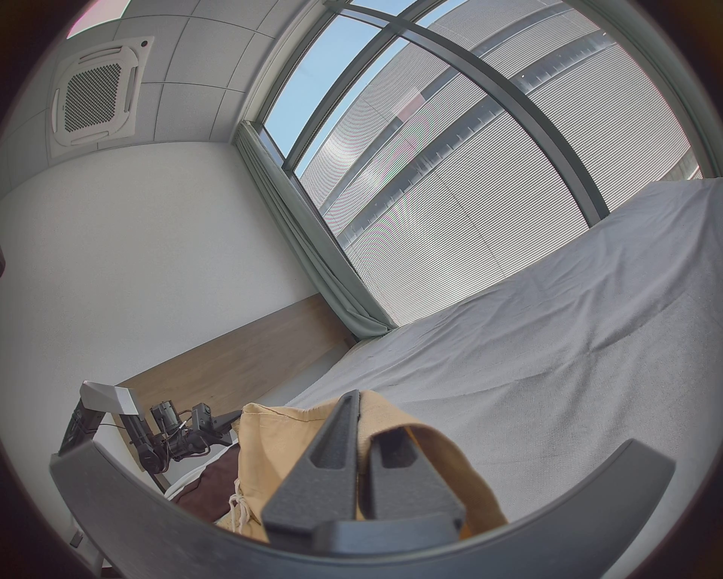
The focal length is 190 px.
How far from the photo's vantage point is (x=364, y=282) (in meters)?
1.36

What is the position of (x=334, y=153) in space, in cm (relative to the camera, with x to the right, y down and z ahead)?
(-19.2, -100.0, 124.8)

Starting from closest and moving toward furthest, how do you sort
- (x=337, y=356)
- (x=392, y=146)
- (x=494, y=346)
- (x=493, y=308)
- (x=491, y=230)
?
(x=494, y=346) < (x=493, y=308) < (x=491, y=230) < (x=392, y=146) < (x=337, y=356)

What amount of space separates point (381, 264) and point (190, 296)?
118.2 centimetres

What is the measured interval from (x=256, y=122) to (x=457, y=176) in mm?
2301

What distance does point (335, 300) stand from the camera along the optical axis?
4.312ft

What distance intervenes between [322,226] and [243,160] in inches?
53.75

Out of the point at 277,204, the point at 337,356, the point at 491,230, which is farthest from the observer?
the point at 277,204

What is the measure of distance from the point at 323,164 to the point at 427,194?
0.86 meters

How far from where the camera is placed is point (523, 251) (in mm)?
788

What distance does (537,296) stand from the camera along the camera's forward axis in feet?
1.42

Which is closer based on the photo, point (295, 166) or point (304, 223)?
point (304, 223)

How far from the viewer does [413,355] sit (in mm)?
644

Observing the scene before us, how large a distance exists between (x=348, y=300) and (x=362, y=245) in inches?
15.14

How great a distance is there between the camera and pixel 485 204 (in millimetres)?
840

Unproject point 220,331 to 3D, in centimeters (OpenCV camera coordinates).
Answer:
(-77.5, 22.8, 92.3)

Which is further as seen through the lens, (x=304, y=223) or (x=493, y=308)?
(x=304, y=223)

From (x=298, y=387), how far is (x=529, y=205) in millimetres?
1555

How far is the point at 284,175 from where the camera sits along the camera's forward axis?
1373 millimetres

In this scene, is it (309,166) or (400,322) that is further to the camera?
(309,166)

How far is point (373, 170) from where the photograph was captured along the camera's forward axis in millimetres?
1123

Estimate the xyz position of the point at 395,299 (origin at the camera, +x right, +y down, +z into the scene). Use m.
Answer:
(0.226, 0.064, 1.264)

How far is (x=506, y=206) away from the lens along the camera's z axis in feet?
2.57
